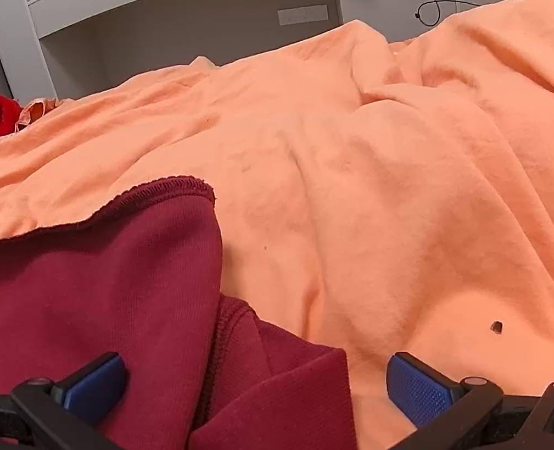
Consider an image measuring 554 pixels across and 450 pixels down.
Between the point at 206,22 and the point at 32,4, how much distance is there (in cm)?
91.3

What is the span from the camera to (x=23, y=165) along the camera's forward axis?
1.234ft

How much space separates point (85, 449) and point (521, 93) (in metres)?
0.270

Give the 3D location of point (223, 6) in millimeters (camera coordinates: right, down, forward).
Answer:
(-265, -1155, 1913)

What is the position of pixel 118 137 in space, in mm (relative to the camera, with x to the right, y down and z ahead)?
(-162, -93, 391)

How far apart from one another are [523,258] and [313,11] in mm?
2071

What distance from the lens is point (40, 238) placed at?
188mm

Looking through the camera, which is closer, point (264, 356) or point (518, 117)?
point (264, 356)

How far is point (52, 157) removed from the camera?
15.37 inches

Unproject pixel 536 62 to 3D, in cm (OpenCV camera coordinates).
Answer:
(17.9, -11.7, 22.4)

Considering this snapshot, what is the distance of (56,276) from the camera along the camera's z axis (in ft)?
0.581

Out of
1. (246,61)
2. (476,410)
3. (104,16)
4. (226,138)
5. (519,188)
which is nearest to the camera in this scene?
(476,410)

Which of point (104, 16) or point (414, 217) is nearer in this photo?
point (414, 217)

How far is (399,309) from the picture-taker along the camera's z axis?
158 millimetres

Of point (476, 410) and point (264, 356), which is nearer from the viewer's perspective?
point (476, 410)

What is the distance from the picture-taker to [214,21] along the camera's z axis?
1.963 m

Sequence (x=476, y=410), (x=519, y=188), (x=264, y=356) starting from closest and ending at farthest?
(x=476, y=410)
(x=264, y=356)
(x=519, y=188)

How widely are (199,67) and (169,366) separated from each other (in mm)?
1052

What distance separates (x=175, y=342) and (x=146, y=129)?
11.65 inches

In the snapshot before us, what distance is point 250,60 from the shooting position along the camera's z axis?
494 mm

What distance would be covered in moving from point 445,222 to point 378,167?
1.94 inches

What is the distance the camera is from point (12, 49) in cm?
157.1

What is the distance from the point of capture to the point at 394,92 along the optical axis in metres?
0.261
